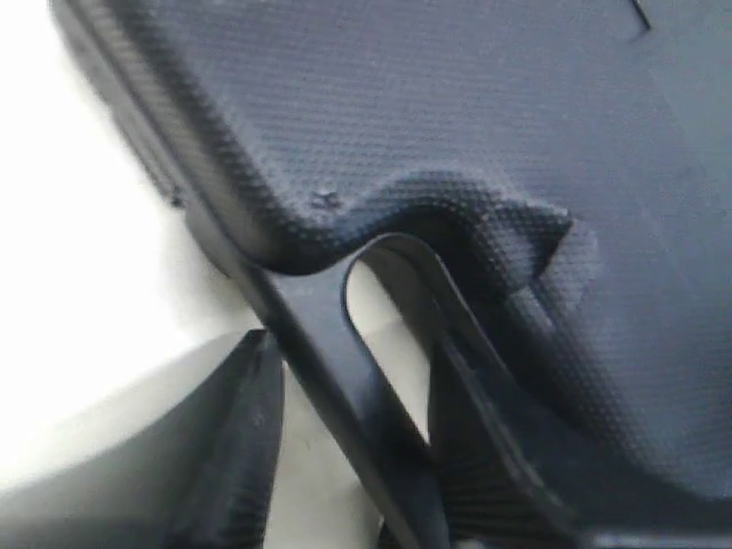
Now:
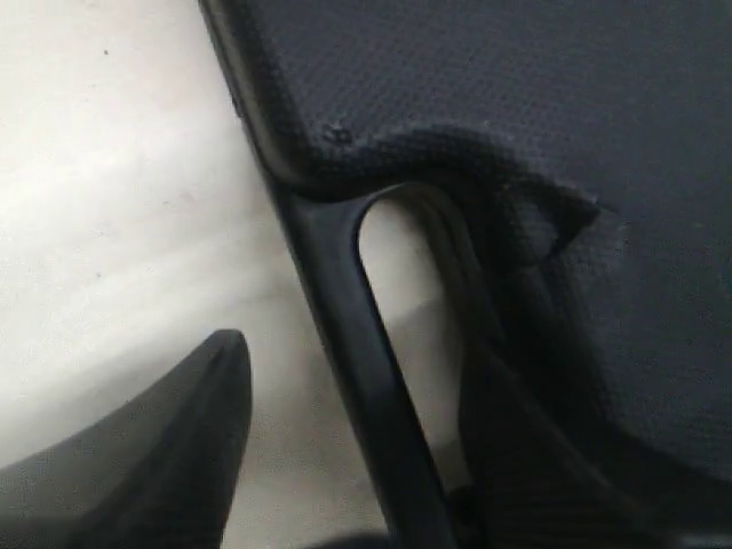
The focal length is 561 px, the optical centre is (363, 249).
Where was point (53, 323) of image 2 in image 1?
out of view
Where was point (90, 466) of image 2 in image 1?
on the gripper
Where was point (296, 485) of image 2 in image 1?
out of view
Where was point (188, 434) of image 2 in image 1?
on the gripper
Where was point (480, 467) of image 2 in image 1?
on the gripper
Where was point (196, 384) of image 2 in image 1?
on the gripper
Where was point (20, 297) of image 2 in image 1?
out of view
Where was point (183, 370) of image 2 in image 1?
on the gripper
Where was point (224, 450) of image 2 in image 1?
on the gripper
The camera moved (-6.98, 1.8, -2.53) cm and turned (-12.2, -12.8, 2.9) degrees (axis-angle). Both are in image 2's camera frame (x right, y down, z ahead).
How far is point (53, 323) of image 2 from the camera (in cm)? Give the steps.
Same point in image 1: out of view, so can't triangulate
Depth: about 14.5 cm
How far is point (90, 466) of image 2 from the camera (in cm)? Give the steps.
Same point in image 1: it moves with the camera, so can't triangulate
Depth: about 6.5 cm
